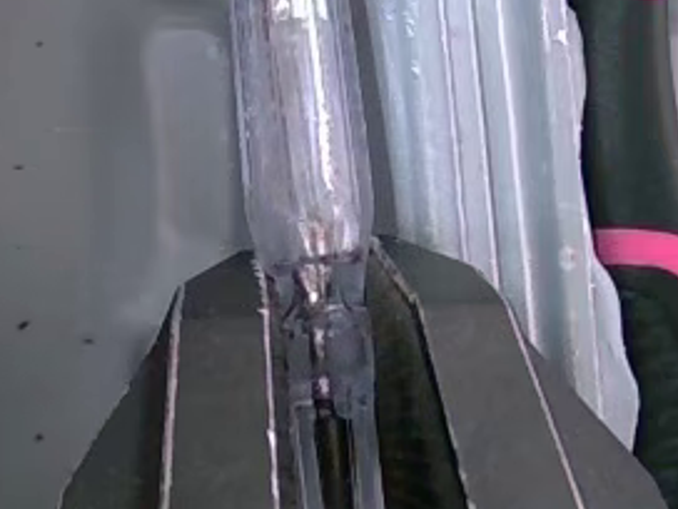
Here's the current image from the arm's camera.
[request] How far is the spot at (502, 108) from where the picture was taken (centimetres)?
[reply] 10.3 cm, roughly.
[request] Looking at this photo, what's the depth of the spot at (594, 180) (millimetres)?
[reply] Roughly 112 mm from the viewpoint.
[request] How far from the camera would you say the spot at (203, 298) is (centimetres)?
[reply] Depth: 8.5 cm.
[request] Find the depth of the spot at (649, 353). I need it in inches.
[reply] Its depth is about 4.3 in.
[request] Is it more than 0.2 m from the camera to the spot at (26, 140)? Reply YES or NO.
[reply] NO.
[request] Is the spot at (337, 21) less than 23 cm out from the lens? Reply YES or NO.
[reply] YES.
